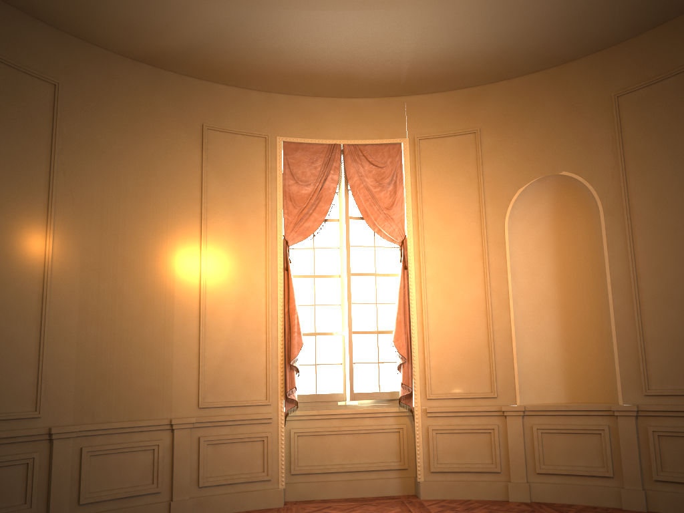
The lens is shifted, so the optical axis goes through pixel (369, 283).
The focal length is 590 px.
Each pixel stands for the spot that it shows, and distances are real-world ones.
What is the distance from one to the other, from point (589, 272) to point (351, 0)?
3433 mm

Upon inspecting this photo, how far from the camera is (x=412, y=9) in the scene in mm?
5027

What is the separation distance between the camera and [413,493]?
609 centimetres

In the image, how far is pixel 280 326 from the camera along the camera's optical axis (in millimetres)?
5983

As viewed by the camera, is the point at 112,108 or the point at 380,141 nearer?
the point at 112,108

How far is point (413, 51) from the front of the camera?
567cm

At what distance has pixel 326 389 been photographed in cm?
620

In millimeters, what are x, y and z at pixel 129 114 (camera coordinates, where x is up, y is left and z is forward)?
(1584, 2247, 5544)

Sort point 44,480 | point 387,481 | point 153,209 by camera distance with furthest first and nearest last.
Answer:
point 387,481 → point 153,209 → point 44,480

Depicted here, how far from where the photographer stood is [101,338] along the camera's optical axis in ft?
16.7

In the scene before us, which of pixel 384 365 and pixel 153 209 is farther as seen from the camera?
pixel 384 365

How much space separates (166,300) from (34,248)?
3.91ft

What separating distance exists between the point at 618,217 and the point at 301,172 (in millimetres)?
3188

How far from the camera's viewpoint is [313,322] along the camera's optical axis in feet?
20.7

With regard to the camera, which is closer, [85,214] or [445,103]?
[85,214]

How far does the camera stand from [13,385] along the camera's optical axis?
4.49 metres

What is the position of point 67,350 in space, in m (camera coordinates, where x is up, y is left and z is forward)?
(-0.55, 2.48, 4.86)

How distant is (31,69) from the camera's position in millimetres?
4873

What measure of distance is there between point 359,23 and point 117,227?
2814 mm

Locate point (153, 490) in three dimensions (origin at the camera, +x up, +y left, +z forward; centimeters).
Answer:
(-181, 189, 517)

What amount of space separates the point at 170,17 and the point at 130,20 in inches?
13.9

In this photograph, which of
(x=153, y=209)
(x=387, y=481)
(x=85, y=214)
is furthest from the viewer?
(x=387, y=481)

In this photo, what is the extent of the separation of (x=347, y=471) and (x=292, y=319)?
1.68 m
